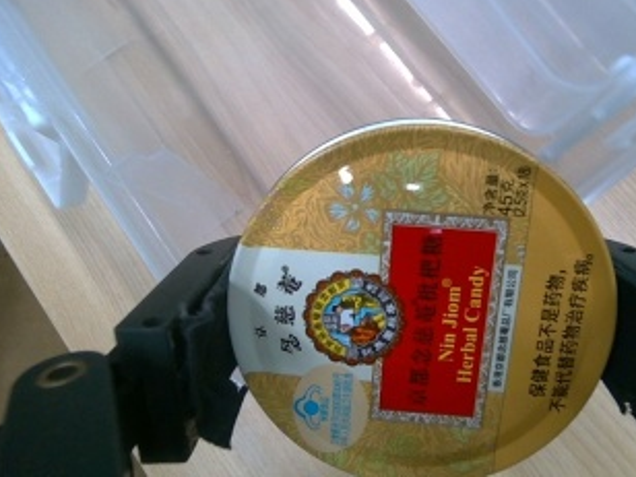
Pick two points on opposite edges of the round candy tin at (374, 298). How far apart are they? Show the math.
Real size ≈ 5.9 cm
Endpoints: (230, 298), (614, 298)
Size in pixels = 614 − 230 = 384 px
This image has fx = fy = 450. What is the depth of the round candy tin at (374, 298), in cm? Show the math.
Depth = focal length × real size / size in pixels = 450 × 5.9 / 384 = 6.9 cm
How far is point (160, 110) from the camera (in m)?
0.252
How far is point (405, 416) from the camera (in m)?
0.071
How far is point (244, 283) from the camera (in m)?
0.070
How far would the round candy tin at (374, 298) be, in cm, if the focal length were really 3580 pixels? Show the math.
Depth = focal length × real size / size in pixels = 3580 × 5.9 / 384 = 55.0 cm
